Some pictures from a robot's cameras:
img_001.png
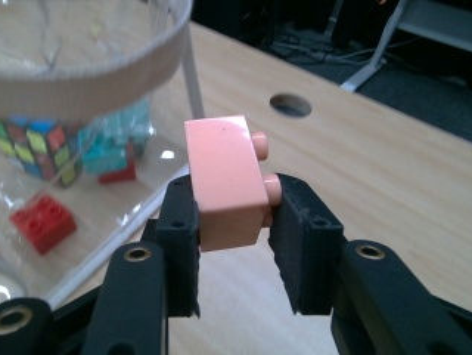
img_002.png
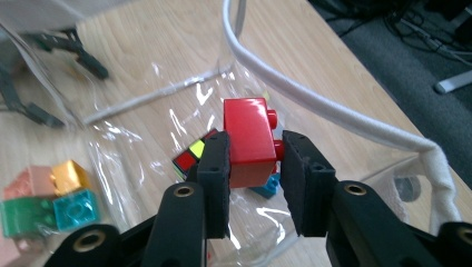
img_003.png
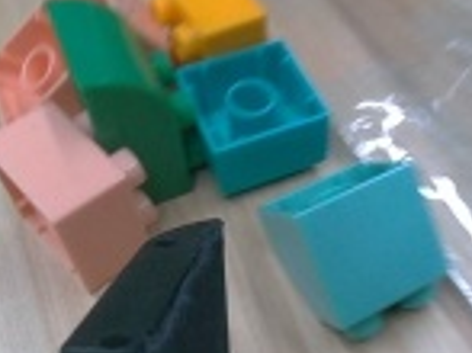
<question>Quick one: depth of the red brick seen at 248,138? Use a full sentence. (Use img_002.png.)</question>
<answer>The red brick seen at 248,138 appears at a camera distance of 10.5 centimetres.</answer>
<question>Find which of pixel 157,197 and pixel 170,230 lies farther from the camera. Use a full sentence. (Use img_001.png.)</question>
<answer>Of pixel 157,197 and pixel 170,230, the one farther from the camera is pixel 157,197.</answer>
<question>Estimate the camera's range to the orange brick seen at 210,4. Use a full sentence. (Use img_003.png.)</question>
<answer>Relative to the camera, the orange brick seen at 210,4 sits at a depth of 19.6 centimetres.</answer>
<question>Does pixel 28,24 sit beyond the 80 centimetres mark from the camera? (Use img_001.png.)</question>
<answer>no</answer>
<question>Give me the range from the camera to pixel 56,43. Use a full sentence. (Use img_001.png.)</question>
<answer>The distance between the lens and pixel 56,43 is 40.6 centimetres.</answer>
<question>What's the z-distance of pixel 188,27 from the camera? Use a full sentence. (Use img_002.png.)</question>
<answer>The camera sees pixel 188,27 at a depth of 38.7 centimetres.</answer>
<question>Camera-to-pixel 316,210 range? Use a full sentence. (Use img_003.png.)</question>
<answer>The depth of pixel 316,210 is 15.2 centimetres.</answer>
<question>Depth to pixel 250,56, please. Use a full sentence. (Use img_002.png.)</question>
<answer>In camera coordinates, pixel 250,56 has a depth of 11.7 centimetres.</answer>
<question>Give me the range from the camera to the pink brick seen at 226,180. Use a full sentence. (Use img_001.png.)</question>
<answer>The pink brick seen at 226,180 sits 9.0 centimetres from the camera.</answer>
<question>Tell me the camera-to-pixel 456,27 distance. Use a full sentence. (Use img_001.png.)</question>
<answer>The range from the camera to pixel 456,27 is 157.4 centimetres.</answer>
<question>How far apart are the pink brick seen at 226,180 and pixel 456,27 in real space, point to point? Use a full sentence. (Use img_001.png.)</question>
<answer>The Euclidean distance from the pink brick seen at 226,180 to pixel 456,27 measures 193.0 centimetres.</answer>
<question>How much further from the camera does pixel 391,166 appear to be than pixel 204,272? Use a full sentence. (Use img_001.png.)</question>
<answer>Relative to the camera, pixel 391,166 is deeper than pixel 204,272 by 10.7 centimetres.</answer>
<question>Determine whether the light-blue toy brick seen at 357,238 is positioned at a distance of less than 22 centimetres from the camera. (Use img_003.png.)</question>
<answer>yes</answer>
